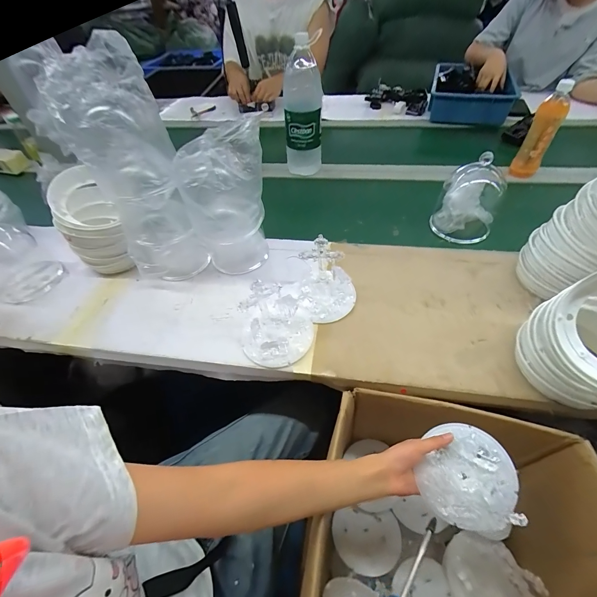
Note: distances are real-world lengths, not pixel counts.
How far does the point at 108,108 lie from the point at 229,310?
37.4 centimetres

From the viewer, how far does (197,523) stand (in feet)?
0.97

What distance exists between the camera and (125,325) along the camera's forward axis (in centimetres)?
60.2

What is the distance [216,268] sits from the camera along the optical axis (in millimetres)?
669

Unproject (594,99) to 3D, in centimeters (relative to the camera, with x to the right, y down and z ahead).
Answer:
(98.5, -66.1, 100.8)

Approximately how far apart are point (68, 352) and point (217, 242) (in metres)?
0.36

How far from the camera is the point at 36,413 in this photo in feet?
0.81

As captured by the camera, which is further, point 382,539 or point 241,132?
point 382,539

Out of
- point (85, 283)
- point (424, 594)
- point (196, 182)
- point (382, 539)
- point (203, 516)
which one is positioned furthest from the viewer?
point (85, 283)

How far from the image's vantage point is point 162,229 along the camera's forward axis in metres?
0.57

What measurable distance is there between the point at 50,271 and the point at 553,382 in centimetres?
103.0

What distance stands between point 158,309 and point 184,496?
1.336 ft

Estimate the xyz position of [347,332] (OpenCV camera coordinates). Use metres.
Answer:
(0.091, 0.062, 0.559)

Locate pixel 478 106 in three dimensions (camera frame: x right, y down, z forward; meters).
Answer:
(0.552, -0.590, 0.932)

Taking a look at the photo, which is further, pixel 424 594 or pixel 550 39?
pixel 550 39

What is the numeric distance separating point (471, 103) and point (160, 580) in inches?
51.28

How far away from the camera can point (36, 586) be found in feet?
0.64

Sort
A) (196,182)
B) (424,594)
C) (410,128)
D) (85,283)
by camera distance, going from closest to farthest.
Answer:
(196,182)
(424,594)
(85,283)
(410,128)

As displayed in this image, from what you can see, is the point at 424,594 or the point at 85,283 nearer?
the point at 424,594

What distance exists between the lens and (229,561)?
488mm

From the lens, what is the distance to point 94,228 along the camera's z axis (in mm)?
594

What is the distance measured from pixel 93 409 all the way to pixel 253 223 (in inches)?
15.39

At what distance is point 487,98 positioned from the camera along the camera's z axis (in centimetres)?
91.0
